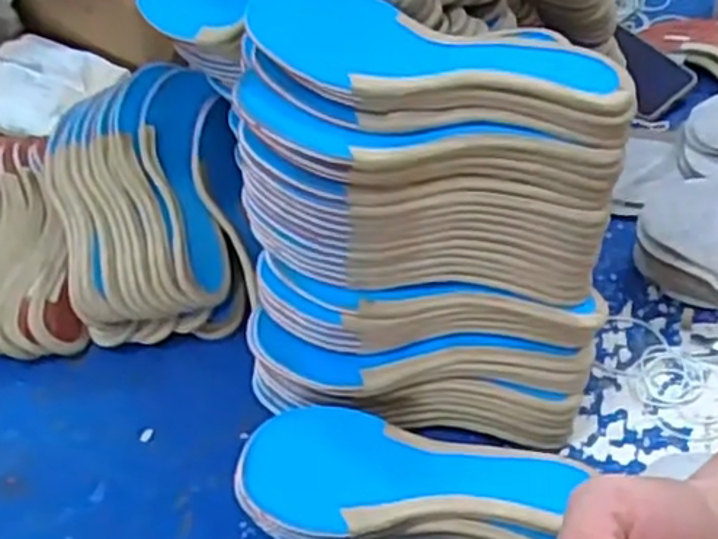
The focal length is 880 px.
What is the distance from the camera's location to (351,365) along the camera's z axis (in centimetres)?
59.8

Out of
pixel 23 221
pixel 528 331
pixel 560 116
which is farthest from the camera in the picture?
pixel 23 221

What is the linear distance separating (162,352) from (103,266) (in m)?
0.085

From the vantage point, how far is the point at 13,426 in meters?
0.707

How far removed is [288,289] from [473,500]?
0.181m

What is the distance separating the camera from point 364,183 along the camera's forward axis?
0.544 meters

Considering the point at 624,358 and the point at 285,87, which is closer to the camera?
the point at 285,87

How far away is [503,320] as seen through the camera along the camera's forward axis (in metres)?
0.589

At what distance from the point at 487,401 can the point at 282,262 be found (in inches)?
6.69

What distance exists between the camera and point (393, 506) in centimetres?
55.6

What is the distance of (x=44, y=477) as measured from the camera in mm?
675

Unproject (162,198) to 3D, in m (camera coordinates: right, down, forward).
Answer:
(-0.148, -0.055, 0.721)

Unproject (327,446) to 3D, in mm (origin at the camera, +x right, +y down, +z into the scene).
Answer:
(-17, 113, 571)

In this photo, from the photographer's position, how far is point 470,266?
0.579 metres

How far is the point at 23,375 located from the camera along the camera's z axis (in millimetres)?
733

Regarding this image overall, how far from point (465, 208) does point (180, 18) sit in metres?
0.273

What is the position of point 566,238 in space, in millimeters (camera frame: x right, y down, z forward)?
(132, -19, 542)

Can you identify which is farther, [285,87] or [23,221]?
[23,221]

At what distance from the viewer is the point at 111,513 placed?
64.7 centimetres

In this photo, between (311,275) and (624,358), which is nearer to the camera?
(311,275)

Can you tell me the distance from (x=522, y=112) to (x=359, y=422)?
227 mm

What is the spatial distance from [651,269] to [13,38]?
66.7 cm

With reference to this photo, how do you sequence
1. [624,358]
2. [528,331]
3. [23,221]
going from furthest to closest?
[23,221] → [624,358] → [528,331]
